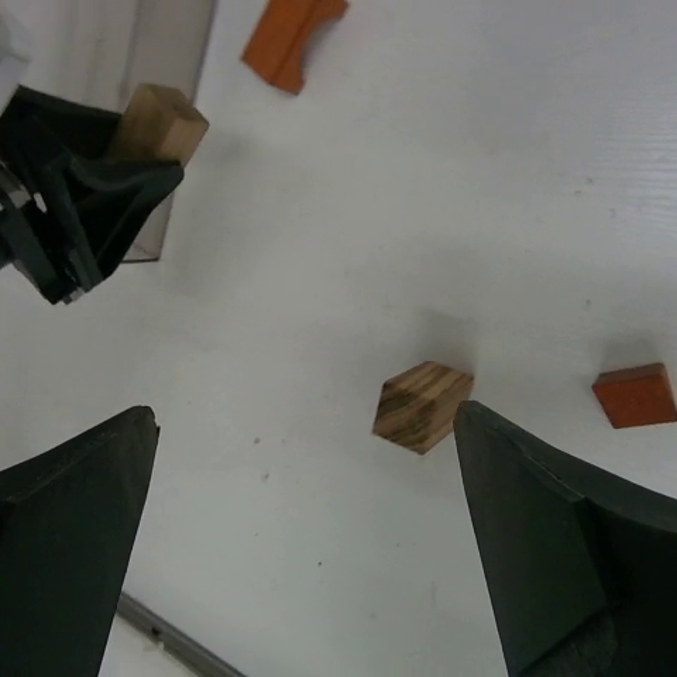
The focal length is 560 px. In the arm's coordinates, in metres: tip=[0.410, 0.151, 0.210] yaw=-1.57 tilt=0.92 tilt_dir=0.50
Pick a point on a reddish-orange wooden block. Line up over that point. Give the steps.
Reddish-orange wooden block: at (636, 398)
Spot straight below the gripper: (494, 346)
Gap right in the image: about 0.071 m
Gap up in the image: about -0.019 m
Image right, in the arm's axes = (cos(yaw), sin(yaw)) = (cos(-1.57), sin(-1.57)) = (0.001, -1.000)
Image up, in the arm's axes = (-sin(yaw), cos(yaw)) = (1.000, 0.001)
Move = gap right * image right + gap up * image up = 0.071 * (0.001, -1.000) + (-0.019) * (1.000, 0.001) = (-0.019, -0.071) m
New position = tip + move = (0.410, 0.151) + (-0.019, -0.071) = (0.391, 0.080) m
Distance to move = sqrt((-0.019)^2 + (-0.071)^2) = 0.073 m
Lined up before the move (within 0.02 m)? 0.073 >= 0.02, so no
